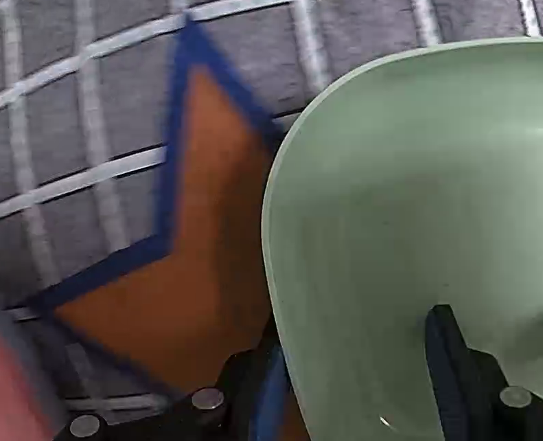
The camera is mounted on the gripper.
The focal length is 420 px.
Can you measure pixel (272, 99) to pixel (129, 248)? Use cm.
approx 6.0 cm
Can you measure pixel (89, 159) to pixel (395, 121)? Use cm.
approx 9.1 cm
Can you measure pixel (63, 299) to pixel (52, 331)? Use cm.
approx 1.5 cm
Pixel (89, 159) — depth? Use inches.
Around 4.7 in.
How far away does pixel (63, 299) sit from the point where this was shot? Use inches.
Close to 5.1 in.
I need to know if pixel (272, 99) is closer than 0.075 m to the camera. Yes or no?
No
